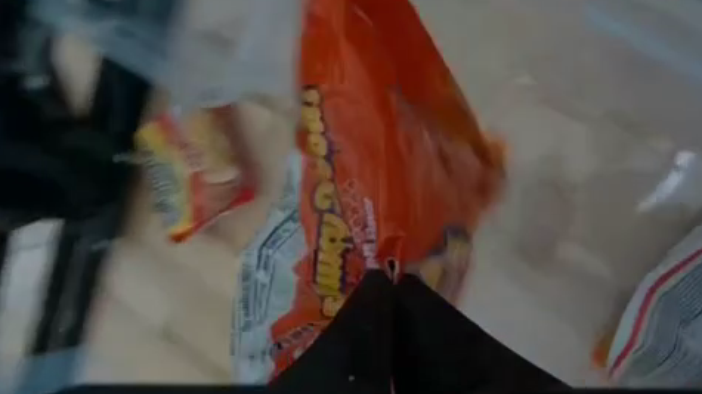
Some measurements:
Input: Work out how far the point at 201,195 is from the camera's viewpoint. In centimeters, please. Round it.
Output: 45cm
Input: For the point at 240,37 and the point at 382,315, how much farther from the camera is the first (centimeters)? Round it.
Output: 38cm
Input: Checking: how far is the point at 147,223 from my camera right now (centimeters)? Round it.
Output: 52cm
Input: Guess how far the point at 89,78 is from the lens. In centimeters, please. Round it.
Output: 52cm
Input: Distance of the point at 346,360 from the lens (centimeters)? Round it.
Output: 6cm
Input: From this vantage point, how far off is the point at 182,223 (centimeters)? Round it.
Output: 46cm
